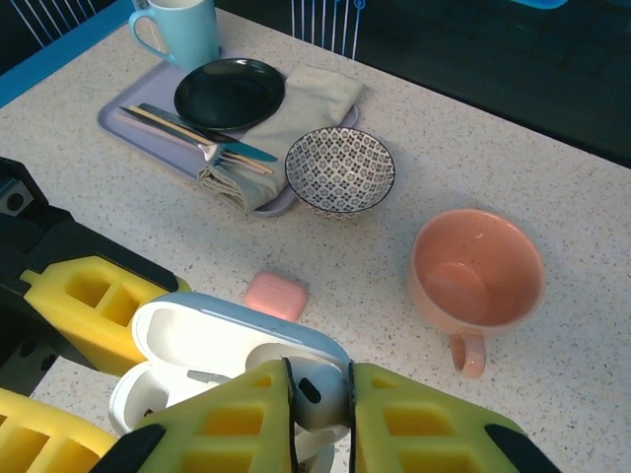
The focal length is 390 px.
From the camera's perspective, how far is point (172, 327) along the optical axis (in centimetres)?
9.9

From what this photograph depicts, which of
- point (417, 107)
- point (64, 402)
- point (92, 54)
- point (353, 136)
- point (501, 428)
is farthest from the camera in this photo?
point (92, 54)

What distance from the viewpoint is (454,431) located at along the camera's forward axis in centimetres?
6.1

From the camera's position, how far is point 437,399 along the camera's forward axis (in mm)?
69

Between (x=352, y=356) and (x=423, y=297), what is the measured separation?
0.319ft

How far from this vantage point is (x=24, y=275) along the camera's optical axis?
0.342ft

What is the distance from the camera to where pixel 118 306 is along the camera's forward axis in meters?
0.111

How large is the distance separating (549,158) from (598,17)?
160 mm

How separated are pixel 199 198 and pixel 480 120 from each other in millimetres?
393

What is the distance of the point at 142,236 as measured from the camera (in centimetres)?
43.8

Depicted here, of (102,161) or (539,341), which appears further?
(102,161)

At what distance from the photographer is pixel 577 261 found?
426mm

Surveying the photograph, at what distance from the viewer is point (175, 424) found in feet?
0.204

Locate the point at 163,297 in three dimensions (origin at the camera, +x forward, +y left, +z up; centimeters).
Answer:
(9.8, 3.9, -1.4)

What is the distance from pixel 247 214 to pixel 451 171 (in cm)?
25.9

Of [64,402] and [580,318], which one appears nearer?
[64,402]

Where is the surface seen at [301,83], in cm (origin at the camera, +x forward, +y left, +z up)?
(53.0, 2.2, 21.7)

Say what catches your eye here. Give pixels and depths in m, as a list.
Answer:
- white earbud (317, 393): 0.083 m
- open white charging case (224, 339): 0.096 m
